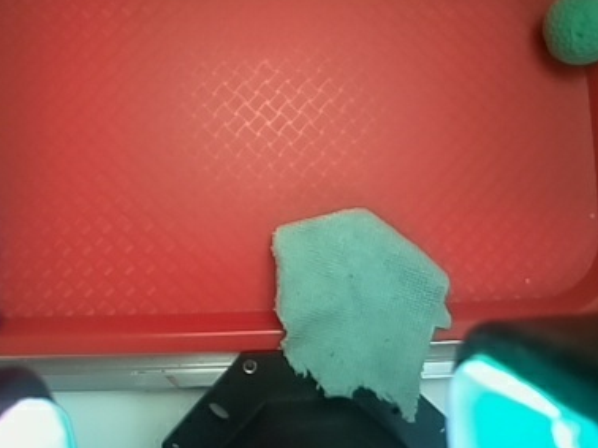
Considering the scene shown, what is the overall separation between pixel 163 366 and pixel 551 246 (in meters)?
0.23

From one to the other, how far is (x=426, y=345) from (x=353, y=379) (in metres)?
0.04

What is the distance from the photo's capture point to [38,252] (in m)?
0.28

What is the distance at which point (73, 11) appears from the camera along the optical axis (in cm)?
28.9

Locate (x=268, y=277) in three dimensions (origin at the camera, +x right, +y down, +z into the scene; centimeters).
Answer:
(-1.7, 3.0, 29.0)

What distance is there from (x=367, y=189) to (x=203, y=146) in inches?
3.76

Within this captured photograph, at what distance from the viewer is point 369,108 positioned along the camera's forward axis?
11.79 inches

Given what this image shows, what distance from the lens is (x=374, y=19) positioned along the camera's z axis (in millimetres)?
303

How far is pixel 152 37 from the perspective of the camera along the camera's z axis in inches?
11.48

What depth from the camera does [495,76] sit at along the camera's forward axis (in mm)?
307

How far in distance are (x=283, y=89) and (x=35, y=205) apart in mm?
154

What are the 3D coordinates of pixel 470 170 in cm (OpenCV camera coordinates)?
(9.8, -3.1, 30.2)

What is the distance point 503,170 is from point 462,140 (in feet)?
0.10

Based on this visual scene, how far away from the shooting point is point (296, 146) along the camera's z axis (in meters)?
0.29

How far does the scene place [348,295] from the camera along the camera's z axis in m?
0.27

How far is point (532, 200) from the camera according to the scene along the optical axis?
0.30 m

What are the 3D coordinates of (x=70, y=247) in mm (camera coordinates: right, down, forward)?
(-127, 13, 282)

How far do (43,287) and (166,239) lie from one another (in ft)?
0.24
